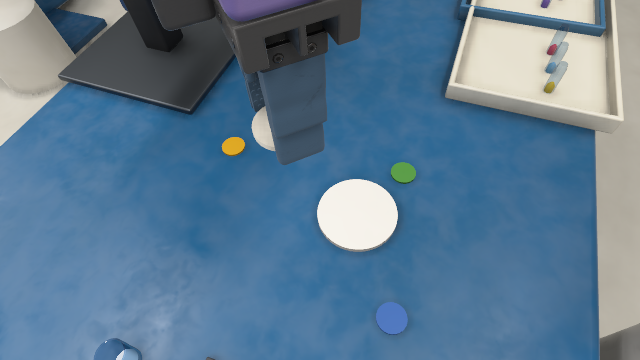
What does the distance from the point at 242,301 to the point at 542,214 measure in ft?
1.479

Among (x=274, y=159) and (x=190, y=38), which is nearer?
(x=274, y=159)

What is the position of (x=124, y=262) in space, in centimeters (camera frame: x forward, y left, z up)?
(55.0, 28.4, -12.0)

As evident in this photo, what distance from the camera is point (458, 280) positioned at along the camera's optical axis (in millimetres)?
512

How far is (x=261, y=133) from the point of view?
0.234 m

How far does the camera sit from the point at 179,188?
2.029ft

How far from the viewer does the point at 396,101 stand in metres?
0.705

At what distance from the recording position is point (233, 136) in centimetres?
67.6

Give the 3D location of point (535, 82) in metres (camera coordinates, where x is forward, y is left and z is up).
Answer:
(0.695, -0.395, 0.179)

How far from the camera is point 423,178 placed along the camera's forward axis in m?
0.607

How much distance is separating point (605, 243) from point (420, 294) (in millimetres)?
1325

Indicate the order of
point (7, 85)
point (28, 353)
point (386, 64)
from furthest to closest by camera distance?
1. point (7, 85)
2. point (386, 64)
3. point (28, 353)

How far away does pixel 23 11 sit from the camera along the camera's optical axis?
183.9 centimetres

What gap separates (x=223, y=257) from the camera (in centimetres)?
54.7

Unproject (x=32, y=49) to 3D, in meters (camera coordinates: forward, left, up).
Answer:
(1.908, 1.446, 0.657)

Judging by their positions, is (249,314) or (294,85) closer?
(294,85)

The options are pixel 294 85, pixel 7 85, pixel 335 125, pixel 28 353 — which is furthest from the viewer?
pixel 7 85

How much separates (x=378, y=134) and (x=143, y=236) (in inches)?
16.29

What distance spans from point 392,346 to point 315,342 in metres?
0.096

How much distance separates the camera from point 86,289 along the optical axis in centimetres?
53.0

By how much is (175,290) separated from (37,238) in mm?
247

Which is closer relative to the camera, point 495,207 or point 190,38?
point 495,207

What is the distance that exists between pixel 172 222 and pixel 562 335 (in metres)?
0.553
